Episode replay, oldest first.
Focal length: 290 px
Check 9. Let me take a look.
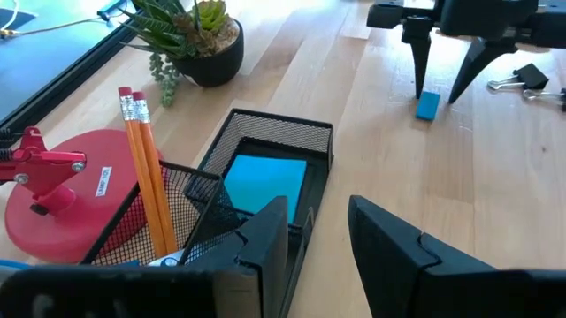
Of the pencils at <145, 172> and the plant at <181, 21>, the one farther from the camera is the plant.
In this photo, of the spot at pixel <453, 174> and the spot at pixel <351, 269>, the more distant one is the spot at pixel <453, 174>.
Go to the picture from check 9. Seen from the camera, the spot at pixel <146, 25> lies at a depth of 30.7 centimetres.
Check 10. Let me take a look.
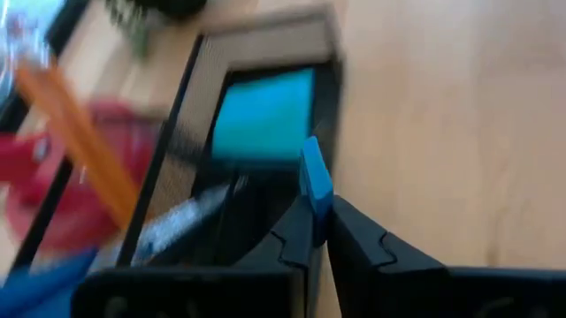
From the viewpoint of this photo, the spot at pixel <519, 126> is 16.9 centimetres away.
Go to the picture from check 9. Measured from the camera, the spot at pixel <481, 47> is 29.0 centimetres away.
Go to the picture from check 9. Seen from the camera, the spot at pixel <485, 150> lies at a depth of 29.5 centimetres.
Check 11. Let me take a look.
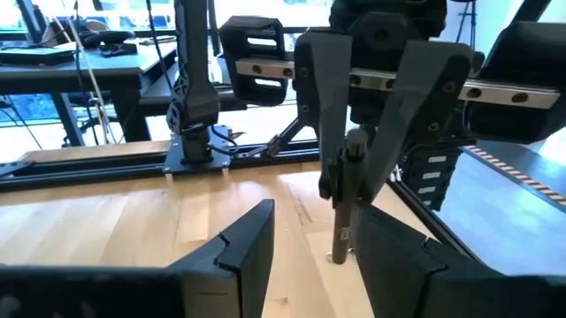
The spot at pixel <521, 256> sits 142.7 centimetres from the camera.
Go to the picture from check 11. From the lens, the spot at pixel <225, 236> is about 7.2 centimetres away.
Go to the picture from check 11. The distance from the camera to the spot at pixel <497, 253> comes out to 144.5 centimetres.
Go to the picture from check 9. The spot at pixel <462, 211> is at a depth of 25.8 centimetres.
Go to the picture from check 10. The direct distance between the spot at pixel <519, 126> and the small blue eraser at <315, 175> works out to 14.8 centimetres.
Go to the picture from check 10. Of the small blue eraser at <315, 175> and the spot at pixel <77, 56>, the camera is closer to the small blue eraser at <315, 175>.
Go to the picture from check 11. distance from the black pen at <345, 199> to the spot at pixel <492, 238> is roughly 184.5 centimetres
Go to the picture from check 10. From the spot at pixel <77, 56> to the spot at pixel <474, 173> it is 45.5 centimetres.
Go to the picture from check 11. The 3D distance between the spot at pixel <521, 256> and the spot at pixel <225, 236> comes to 186.9 centimetres.
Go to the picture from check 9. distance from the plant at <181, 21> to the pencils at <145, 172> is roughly 20.3 centimetres
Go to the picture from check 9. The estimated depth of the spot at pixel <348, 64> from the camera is 40.0 centimetres.
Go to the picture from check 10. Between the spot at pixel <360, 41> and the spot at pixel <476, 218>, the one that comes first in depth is the spot at pixel <476, 218>.
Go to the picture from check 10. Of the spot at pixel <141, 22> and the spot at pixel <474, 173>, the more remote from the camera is the spot at pixel <141, 22>.
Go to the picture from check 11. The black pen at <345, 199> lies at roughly 11.1 centimetres from the camera.
